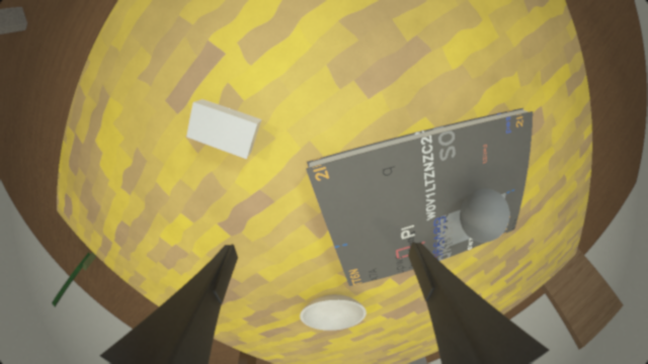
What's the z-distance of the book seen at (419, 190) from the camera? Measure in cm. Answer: roughly 18.4 centimetres
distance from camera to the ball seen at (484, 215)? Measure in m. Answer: roughly 0.152 metres
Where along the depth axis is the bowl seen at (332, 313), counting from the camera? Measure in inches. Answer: roughly 11.3 inches
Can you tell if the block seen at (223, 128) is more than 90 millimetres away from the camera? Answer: yes
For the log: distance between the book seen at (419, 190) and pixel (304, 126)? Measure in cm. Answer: roughly 10.8 centimetres
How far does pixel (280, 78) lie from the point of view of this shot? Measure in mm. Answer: roughly 153 millimetres
